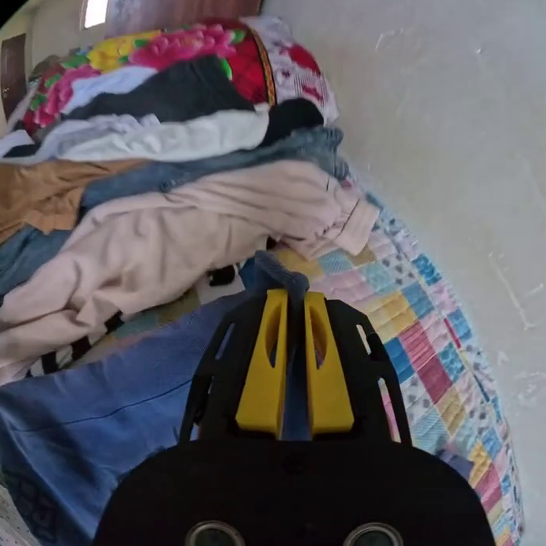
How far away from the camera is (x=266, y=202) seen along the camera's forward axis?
1.073ft

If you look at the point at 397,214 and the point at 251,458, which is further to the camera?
the point at 397,214

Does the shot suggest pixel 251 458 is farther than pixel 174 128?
No

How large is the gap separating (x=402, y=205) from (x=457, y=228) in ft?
0.438

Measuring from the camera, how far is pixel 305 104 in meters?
0.383

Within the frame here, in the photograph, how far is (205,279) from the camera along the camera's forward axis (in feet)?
1.019

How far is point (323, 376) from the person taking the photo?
2.68 inches

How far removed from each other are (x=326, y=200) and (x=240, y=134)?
0.602 ft

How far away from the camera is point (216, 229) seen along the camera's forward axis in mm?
298

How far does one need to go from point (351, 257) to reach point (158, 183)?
0.327 meters

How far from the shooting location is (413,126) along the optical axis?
317 millimetres

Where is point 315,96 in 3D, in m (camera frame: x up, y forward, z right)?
(0.405, 0.407, 0.086)

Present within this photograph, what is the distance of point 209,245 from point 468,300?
1.493 ft

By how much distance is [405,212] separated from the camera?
404 millimetres

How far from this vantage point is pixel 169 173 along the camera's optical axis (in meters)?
0.283

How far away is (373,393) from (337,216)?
1.120ft

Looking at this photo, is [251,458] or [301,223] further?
[301,223]

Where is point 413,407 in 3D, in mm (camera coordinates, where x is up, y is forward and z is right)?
(-195, 240, 204)

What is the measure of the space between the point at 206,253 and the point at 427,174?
16.19 inches

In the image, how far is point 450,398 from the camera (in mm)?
246

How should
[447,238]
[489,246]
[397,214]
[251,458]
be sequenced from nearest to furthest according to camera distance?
1. [251,458]
2. [489,246]
3. [447,238]
4. [397,214]

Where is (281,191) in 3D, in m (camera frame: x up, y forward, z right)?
(0.130, 0.338, 0.011)

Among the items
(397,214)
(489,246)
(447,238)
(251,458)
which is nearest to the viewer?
(251,458)
